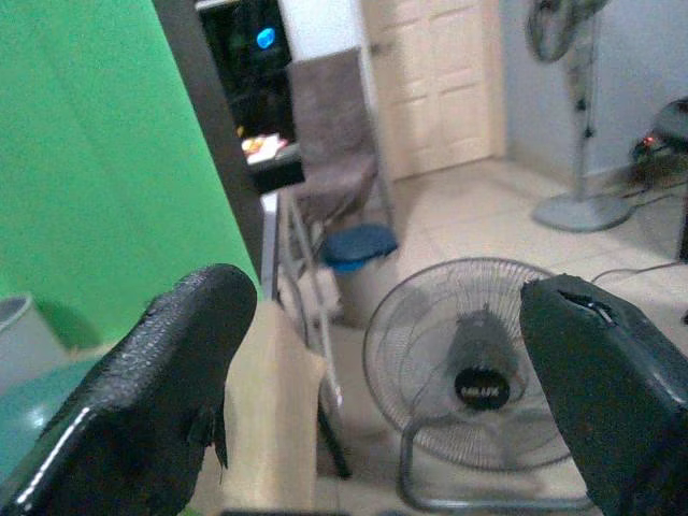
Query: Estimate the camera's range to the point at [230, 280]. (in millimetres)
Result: 90 millimetres.
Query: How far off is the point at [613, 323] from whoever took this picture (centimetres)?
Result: 7.2 centimetres.
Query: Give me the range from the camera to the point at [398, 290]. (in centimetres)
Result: 75.0 centimetres.
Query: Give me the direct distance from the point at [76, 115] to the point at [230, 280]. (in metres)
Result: 0.334 metres.
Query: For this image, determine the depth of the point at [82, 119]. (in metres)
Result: 0.340 metres.
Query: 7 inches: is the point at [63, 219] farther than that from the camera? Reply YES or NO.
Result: YES.
